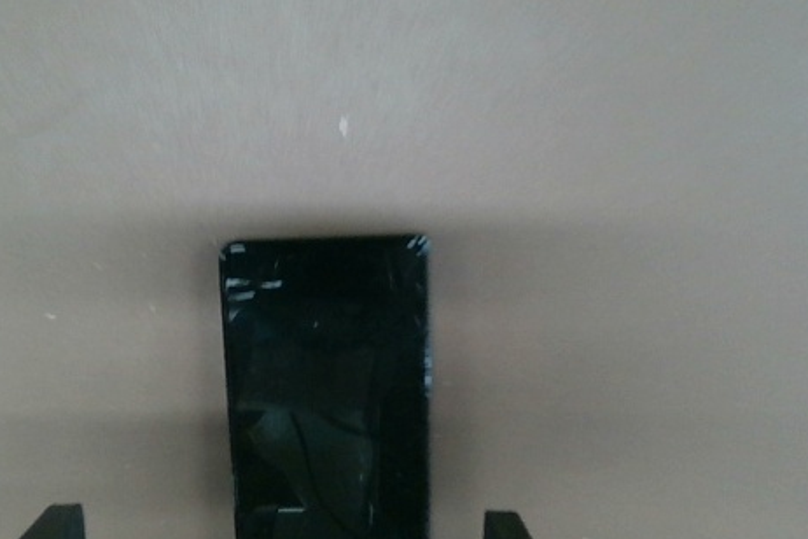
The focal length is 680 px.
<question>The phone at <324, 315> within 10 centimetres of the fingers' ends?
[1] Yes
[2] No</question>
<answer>1</answer>
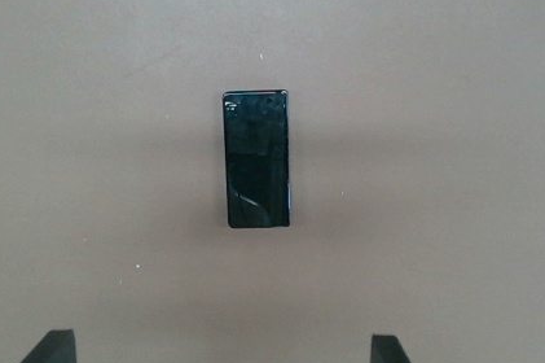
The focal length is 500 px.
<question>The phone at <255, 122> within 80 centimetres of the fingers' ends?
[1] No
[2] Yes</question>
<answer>2</answer>
